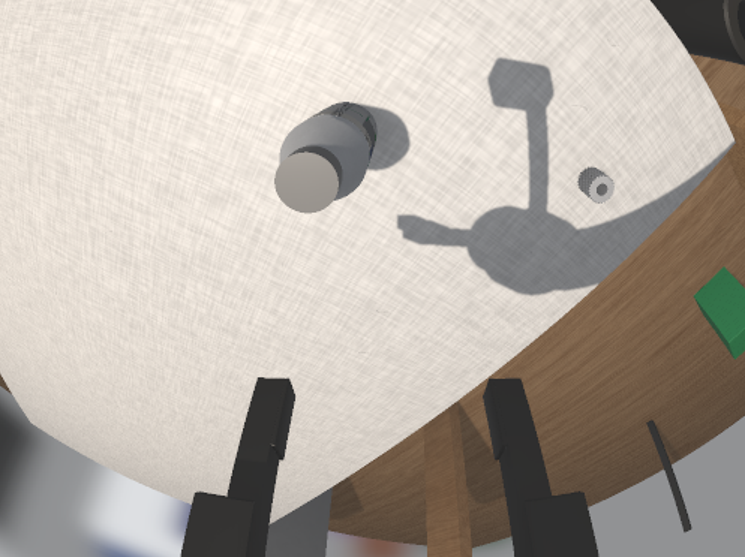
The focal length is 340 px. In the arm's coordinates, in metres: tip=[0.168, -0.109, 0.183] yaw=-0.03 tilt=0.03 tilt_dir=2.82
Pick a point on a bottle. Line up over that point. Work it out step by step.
Bottle: at (318, 166)
Where the gripper would land: (395, 198)
Offset right in the picture ~ -0.033 m
Offset up in the picture ~ 0.065 m
Picture right, in the arm's axes = (cos(yaw), sin(yaw)) = (cos(-0.03), sin(-0.03)) = (1.000, -0.030)
Picture up, in the arm's axes = (-sin(yaw), cos(yaw)) = (0.030, 1.000)
Move = offset right * picture right + offset up * picture up = -0.033 * (1.000, -0.030) + 0.065 * (0.030, 1.000) = (-0.031, 0.066) m
Target = tip + move = (0.168, -0.109) + (-0.031, 0.066) = (0.137, -0.043) m
Distance to move = sqrt((-0.031)**2 + 0.066**2) = 0.073 m
Lined up already (within 0.02 m)? 0.073 >= 0.02, so no
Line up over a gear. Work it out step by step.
Gear: at (592, 180)
Where the gripper would land: (395, 198)
Offset right in the picture ~ 0.159 m
Offset up in the picture ~ 0.042 m
Picture right, in the arm's axes = (cos(yaw), sin(yaw)) = (cos(-0.03), sin(-0.03)) = (1.000, -0.030)
Picture up, in the arm's axes = (-sin(yaw), cos(yaw)) = (0.030, 1.000)
Move = offset right * picture right + offset up * picture up = 0.159 * (1.000, -0.030) + 0.042 * (0.030, 1.000) = (0.160, 0.037) m
Target = tip + move = (0.168, -0.109) + (0.160, 0.037) = (0.328, -0.072) m
Distance to move = sqrt(0.160**2 + 0.037**2) = 0.164 m
Lined up already (within 0.02 m)? 0.164 >= 0.02, so no
